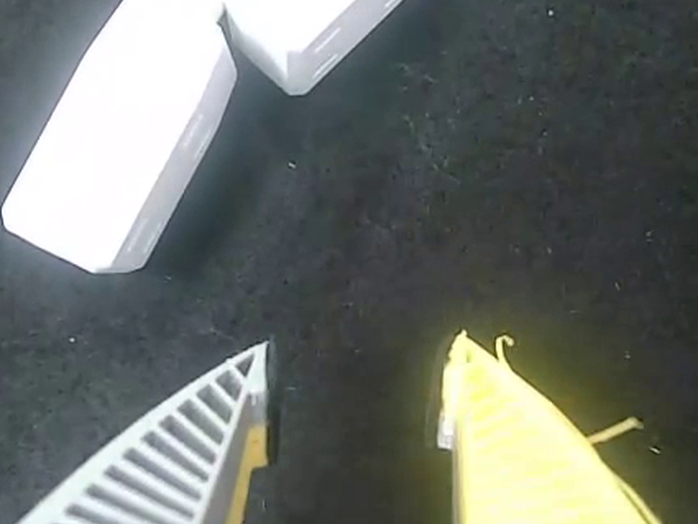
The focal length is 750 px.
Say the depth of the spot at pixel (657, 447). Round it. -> Depth: 15 cm.
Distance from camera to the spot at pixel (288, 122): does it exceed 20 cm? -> nope
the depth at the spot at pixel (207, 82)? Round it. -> Somewhere near 14 cm.
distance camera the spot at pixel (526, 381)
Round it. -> The camera is 16 cm from the spot at pixel (526, 381).
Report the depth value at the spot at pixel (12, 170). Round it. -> Around 16 cm.
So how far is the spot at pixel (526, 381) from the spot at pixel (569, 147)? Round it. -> roughly 5 cm
